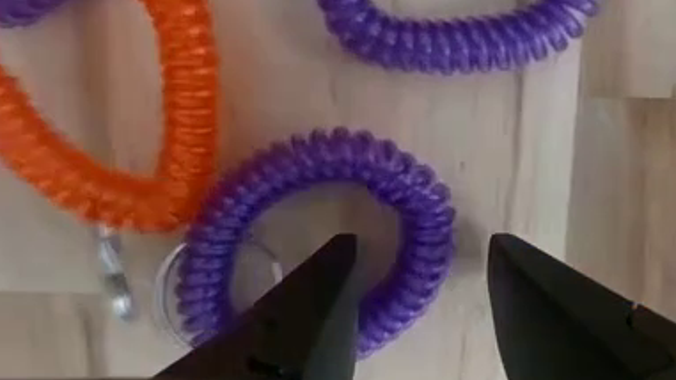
To pass between the orange keychain at (66, 68) and the small purple keychain at (265, 199) without going around either, which side of the orange keychain at (66, 68) should the fingers skim past, left or right?
Right
If the picture loses rows of pixels from its bottom, does the orange keychain at (66, 68) outlast the small purple keychain at (265, 199)?
Yes
Which way could the orange keychain at (66, 68) slide in the image and risk hitting the small purple keychain at (265, 199), right or left?
Right
